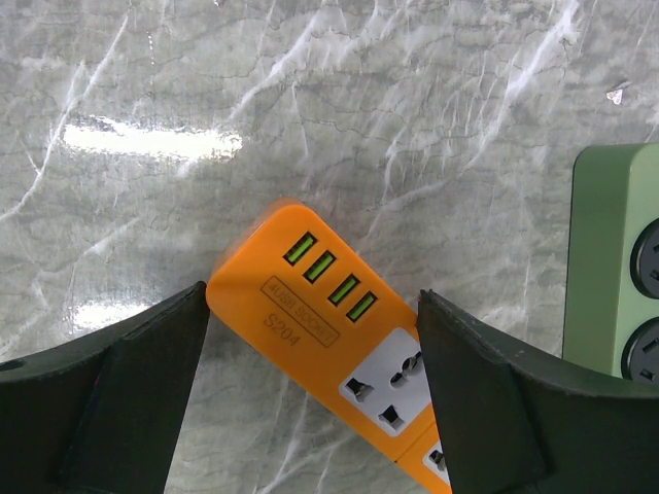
Looking from the camera, where would a wedge on the green power strip at [618, 268] stop it from drifting sideways into the orange power strip at [309, 298], right or left?
Answer:
Left
The green power strip at [618, 268] would end up on which side, left or right, if the picture were turned through 360°?
Answer:
Right
